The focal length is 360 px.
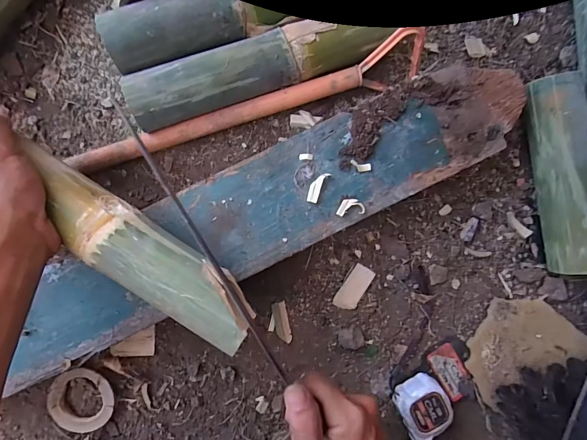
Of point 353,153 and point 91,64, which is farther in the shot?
point 91,64

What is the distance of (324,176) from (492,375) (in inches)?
13.02

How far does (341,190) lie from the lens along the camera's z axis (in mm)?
373

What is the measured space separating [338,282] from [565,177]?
0.919 ft

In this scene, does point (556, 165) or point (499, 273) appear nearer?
point (556, 165)

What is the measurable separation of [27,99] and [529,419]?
0.690 meters

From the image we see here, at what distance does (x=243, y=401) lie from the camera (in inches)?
16.51

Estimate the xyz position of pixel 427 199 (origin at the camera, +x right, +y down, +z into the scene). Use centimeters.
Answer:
(16.5, -2.5, 43.9)

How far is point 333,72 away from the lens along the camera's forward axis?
39.3cm

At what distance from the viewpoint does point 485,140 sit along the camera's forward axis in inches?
15.16

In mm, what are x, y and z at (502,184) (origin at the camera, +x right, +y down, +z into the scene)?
(263, -44, 451)

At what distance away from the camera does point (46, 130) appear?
41.8cm

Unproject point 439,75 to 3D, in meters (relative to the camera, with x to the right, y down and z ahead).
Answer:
(0.159, -0.157, 0.388)

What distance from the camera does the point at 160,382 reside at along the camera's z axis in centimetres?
41.0

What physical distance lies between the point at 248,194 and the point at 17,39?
325mm

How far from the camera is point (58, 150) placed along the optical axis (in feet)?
1.371

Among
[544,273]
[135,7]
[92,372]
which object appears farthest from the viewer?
[544,273]

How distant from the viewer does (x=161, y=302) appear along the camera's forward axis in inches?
11.92

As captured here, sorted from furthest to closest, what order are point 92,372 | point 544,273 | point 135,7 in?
point 544,273, point 92,372, point 135,7

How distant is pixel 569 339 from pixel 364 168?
13.45 inches

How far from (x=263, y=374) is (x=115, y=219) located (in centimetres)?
24.6

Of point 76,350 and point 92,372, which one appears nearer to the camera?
point 76,350

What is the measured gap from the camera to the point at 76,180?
31.7cm
